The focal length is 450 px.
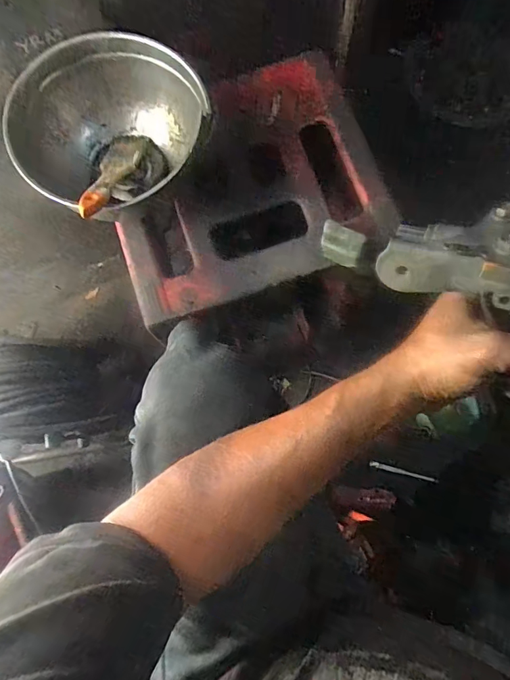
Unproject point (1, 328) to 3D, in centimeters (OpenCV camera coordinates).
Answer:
(-48.8, -2.2, 87.5)

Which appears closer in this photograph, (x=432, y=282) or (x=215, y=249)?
(x=432, y=282)

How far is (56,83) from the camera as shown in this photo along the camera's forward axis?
0.46m

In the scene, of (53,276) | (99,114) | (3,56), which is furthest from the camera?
(53,276)

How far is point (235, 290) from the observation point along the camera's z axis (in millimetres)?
491

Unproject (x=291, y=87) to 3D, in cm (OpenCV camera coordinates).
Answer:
(4.3, -29.5, 53.0)

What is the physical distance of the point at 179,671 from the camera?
1.237 ft

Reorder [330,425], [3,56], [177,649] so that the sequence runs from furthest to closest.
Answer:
1. [3,56]
2. [177,649]
3. [330,425]

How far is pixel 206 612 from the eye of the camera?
38.4 cm

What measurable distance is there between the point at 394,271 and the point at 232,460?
0.17 meters

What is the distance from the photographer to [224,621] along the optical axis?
14.86 inches

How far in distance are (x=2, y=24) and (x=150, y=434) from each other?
397mm

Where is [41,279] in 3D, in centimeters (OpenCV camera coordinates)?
(-40.3, -11.4, 85.9)

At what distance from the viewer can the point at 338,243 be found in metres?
0.46

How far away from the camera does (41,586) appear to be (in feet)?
0.83

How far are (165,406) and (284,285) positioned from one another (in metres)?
0.20

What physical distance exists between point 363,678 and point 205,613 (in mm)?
137

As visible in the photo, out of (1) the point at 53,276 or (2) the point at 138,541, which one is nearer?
(2) the point at 138,541

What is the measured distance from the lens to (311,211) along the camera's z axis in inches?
19.78

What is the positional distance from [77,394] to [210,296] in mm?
397

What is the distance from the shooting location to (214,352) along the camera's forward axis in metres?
0.40

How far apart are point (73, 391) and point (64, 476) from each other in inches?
6.17

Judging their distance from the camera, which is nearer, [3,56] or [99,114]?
[3,56]
